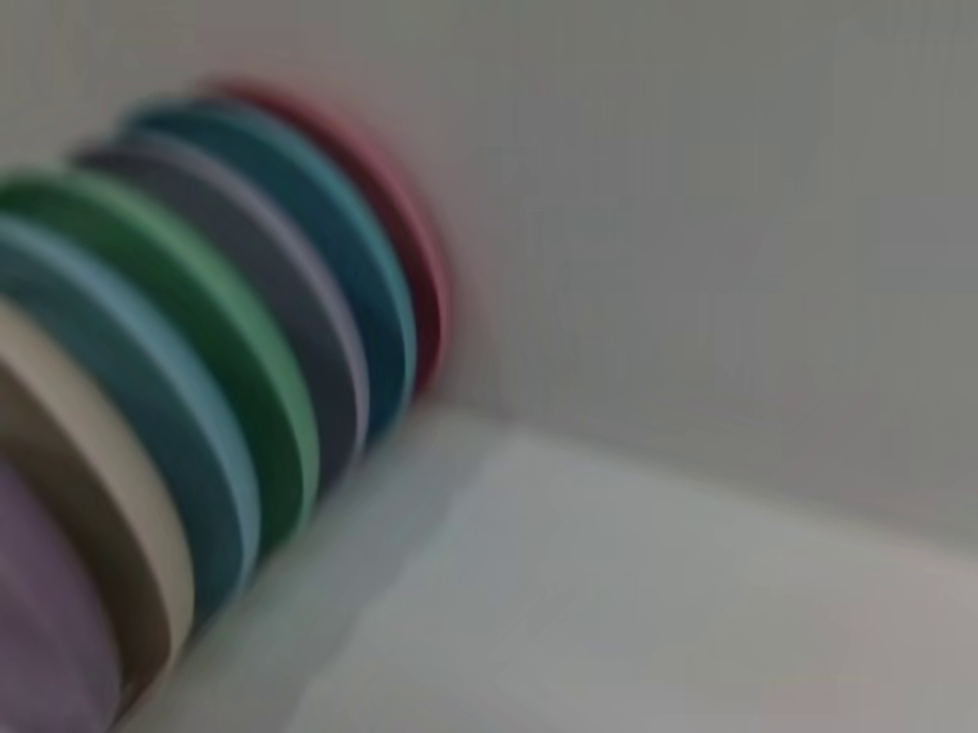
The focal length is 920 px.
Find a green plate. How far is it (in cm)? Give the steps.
Position in the image: (110, 220)
Edge pixels: (68, 173), (314, 496)
Size in pixels = sqrt((314 - 68)^2 + (496 - 173)^2) = 406 px
Actual size: about 15.2 cm
Distance from the camera = focal length * actual size / size in pixels = 920 * 15.2 / 406 = 34.4 cm
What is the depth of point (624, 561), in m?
0.41
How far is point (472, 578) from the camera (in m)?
0.41
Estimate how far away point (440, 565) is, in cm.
42.0
